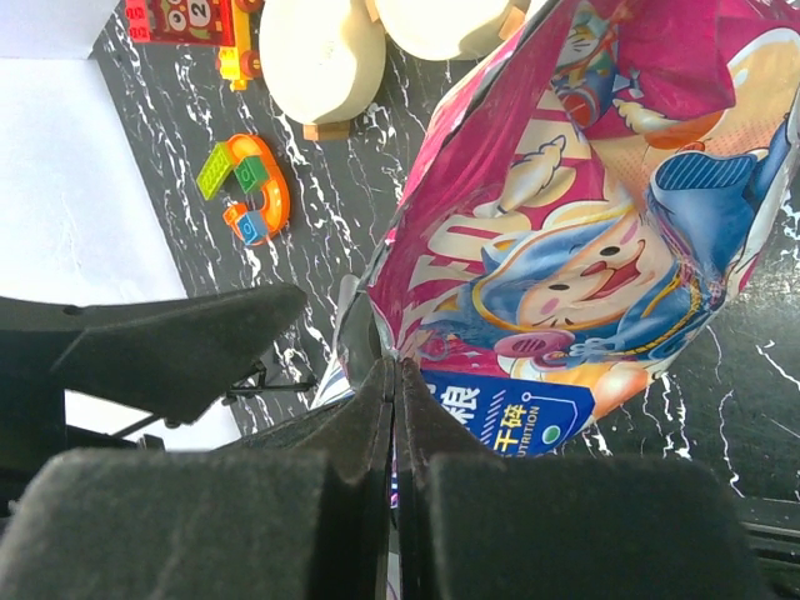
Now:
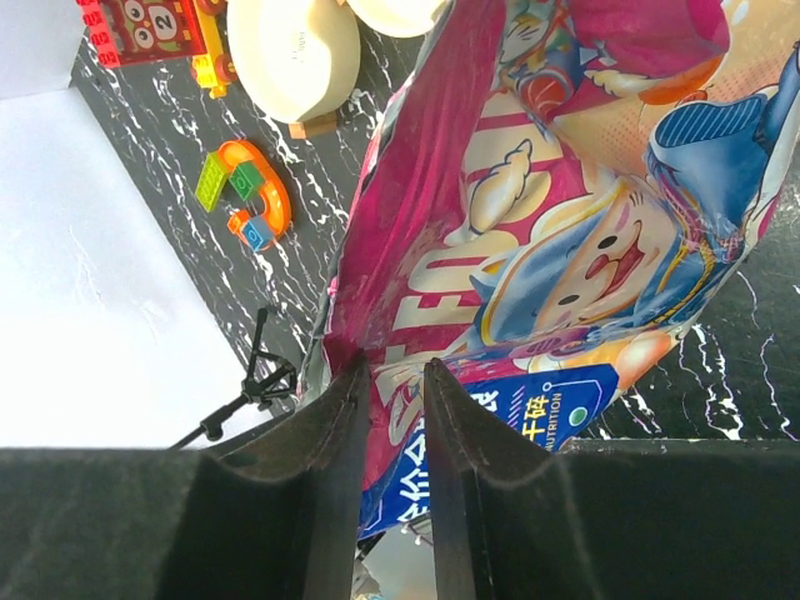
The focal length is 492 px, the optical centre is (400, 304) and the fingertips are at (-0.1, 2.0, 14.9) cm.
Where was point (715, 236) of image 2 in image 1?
[703, 278]
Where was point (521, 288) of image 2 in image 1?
[522, 268]
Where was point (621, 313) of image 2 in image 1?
[605, 327]
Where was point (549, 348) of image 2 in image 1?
[533, 351]
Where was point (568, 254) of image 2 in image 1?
[571, 250]
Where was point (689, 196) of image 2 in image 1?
[682, 236]
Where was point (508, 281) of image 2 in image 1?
[512, 260]
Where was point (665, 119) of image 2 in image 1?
[666, 163]
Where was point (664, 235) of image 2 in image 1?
[662, 261]
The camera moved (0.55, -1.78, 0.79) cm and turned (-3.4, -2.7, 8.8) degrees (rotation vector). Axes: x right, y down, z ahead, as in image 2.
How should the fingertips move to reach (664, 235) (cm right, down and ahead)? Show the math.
Match in image 1: (662, 261)
Lens distortion: small
With the camera's turn undone = (662, 261) rotated by (3.4, 2.7, -8.8) degrees = (683, 187)
Parallax in y = 187 - 235 = -48 px
Pixels from centre = 187 - 304 = -117 px
Depth = (focal length · move down - pixels from centre · move ahead) / parallax = (492 · (-1.78) - (-117) · 0.79) / (-48) = (-875.76 - (-92.43)) / (-48) = -783.33 / (-48) = 16.3 cm
Right of the camera = (x - centre x) · depth / focal length = (664 - 400) · 16.3 / 492 = 8.7 cm
Down from the camera = (y - centre y) · depth / focal length = (235 - 304) · 16.3 / 492 = -2.3 cm
Offset = (right, down, depth) - fingertips = (8.7, -2.3, 16.3) - (-0.1, 2.0, 14.9) = (8.8, -4.3, 1.4) cm
Between the fingers? no
